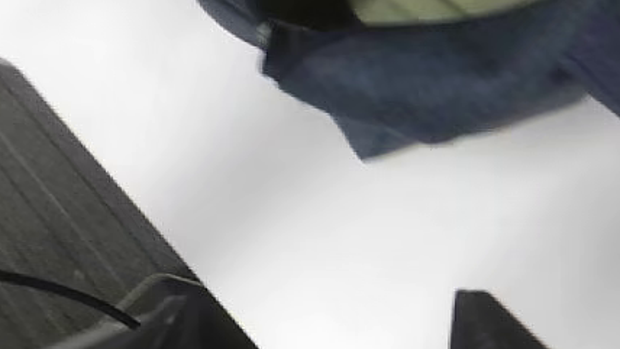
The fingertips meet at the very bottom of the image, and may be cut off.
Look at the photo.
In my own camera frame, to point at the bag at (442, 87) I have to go up.
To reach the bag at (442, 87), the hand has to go right.
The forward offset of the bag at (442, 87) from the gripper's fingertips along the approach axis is 70 mm.
